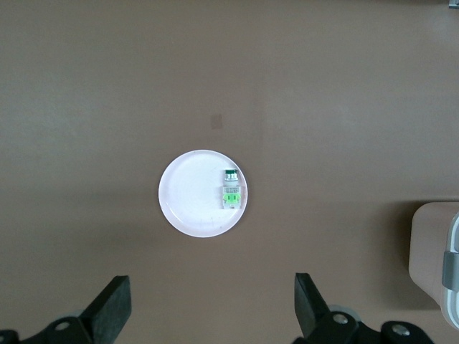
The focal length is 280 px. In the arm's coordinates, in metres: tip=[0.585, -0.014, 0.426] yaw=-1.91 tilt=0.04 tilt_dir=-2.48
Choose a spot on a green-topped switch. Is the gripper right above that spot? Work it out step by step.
Green-topped switch: pixel (229, 189)
Where the gripper would land: (220, 182)
Offset right in the picture ≈ 0.019 m
Offset up in the picture ≈ -0.010 m
Picture right, in the arm's axes = (cos(yaw), sin(yaw)) = (cos(-1.91), sin(-1.91)) = (-0.333, -0.943)
Picture up, in the arm's axes = (-sin(yaw), cos(yaw)) = (0.943, -0.333)
Move = offset right × picture right + offset up × picture up = 0.019 × (-0.333, -0.943) + (-0.010) × (0.943, -0.333) = (-0.016, -0.015) m
New position = tip + move = (0.585, -0.014) + (-0.016, -0.015) = (0.569, -0.029) m
Length of the move = √((-0.016)² + (-0.015)²) = 0.022 m
Lined up (within 0.02 m)? 0.022 ≥ 0.02, so no
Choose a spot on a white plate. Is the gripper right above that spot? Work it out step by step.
White plate: pixel (188, 204)
Where the gripper would land: (220, 182)
Offset right in the picture ≈ -0.071 m
Offset up in the picture ≈ -0.045 m
Picture right, in the arm's axes = (cos(yaw), sin(yaw)) = (cos(-1.91), sin(-1.91)) = (-0.333, -0.943)
Picture up, in the arm's axes = (-sin(yaw), cos(yaw)) = (0.943, -0.333)
Move = offset right × picture right + offset up × picture up = -0.071 × (-0.333, -0.943) + (-0.045) × (0.943, -0.333) = (-0.019, 0.082) m
New position = tip + move = (0.585, -0.014) + (-0.019, 0.082) = (0.566, 0.068) m
Length of the move = √((-0.019)² + 0.082²) = 0.084 m
Lined up (within 0.02 m)? 0.084 ≥ 0.02, so no
